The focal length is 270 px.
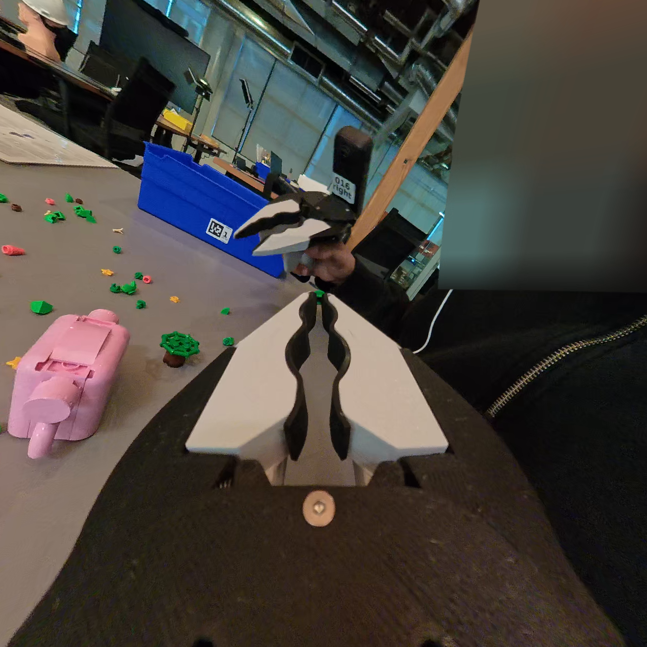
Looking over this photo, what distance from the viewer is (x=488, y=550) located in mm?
45

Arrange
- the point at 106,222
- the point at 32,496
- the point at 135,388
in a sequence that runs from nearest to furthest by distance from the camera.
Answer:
1. the point at 32,496
2. the point at 135,388
3. the point at 106,222

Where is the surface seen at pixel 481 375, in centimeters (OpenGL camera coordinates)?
(12.5, -4.1, -21.4)

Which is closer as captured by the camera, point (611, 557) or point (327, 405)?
point (611, 557)

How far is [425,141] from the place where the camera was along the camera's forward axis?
249.1 cm

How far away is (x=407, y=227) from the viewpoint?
178.7 centimetres

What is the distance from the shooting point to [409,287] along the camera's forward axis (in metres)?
4.195

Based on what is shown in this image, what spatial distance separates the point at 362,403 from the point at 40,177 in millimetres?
541

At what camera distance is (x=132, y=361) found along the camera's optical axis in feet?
0.672

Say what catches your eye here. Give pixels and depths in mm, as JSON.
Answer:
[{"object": "pink lego build", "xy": [66, 378], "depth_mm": 123}, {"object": "blue bin", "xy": [196, 199], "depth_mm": 459}]

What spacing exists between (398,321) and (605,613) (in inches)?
13.42

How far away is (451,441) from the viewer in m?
0.066

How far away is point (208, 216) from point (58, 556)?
1.542ft

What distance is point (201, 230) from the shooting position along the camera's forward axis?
487mm

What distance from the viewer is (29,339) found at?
0.579 feet

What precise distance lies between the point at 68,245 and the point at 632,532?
1.520 feet

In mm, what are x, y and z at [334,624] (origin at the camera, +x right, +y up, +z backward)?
(2, -42, -38)

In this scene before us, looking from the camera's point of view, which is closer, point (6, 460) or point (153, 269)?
point (6, 460)
